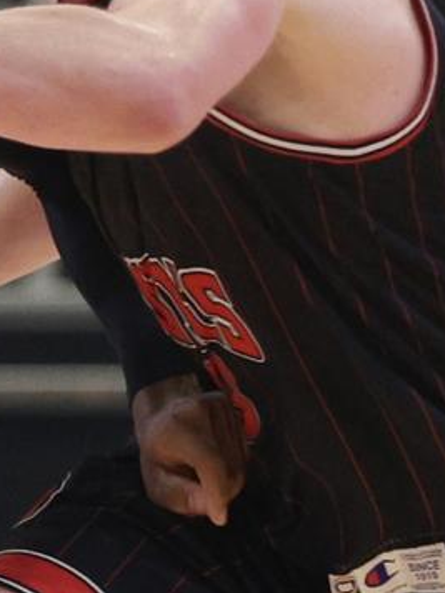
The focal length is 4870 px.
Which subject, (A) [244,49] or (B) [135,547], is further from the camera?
(B) [135,547]

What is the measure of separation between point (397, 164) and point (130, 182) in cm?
32

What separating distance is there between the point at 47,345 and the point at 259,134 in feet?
19.7

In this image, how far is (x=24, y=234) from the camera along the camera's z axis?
6103 millimetres

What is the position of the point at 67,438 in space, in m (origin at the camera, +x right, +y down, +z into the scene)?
(-0.34, 0.31, 10.58)

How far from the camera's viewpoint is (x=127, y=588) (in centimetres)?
555

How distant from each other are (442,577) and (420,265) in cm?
42

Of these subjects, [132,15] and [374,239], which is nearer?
[132,15]

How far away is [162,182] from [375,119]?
0.85 feet

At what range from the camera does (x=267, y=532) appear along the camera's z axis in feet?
18.7

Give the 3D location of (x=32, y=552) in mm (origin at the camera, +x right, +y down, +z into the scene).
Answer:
(-218, 293, 5589)

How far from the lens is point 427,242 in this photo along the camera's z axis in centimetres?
525

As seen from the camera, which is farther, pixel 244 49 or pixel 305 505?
pixel 305 505

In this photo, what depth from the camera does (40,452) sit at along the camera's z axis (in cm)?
1059

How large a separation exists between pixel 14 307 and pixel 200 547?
5.26 metres

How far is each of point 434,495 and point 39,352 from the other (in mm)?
5574

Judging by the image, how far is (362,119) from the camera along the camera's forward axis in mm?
5012

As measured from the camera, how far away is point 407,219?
520cm

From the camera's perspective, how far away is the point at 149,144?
4.21 meters

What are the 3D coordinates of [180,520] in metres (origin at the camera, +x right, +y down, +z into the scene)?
(-0.05, 0.26, 5.74)

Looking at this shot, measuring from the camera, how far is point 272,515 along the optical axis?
568 centimetres
